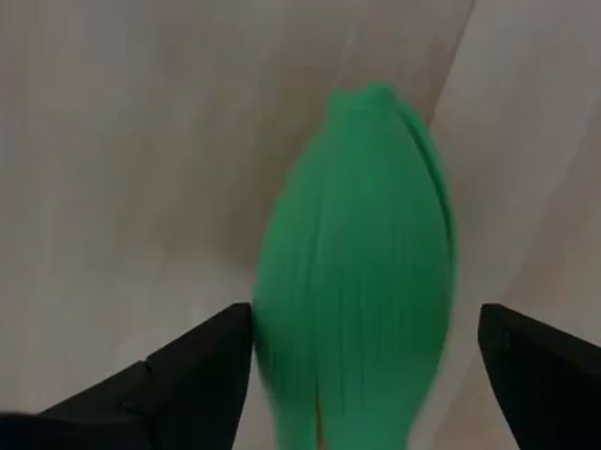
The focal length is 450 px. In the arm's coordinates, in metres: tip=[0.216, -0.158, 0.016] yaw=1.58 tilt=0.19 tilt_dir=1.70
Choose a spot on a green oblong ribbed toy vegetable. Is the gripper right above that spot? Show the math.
Green oblong ribbed toy vegetable: at (358, 280)
Spot straight below the gripper: (368, 328)
Offset right in the picture ≈ -0.006 m
Offset up in the picture ≈ 0.018 m
Picture right, in the arm's axes = (cos(yaw), sin(yaw)) = (cos(1.58), sin(1.58)) = (-0.009, 1.000)
Picture up, in the arm's axes = (-sin(yaw), cos(yaw)) = (-1.000, -0.009)
Move = offset right · picture right + offset up · picture up = -0.006 · (-0.009, 1.000) + 0.018 · (-1.000, -0.009) = (-0.018, -0.006) m
New position = tip + move = (0.216, -0.158) + (-0.018, -0.006) = (0.198, -0.164) m
Distance to move = √((-0.018)² + (-0.006)²) = 0.019 m
Lined up (within 0.02 m)? 0.019 < 0.02, so yes
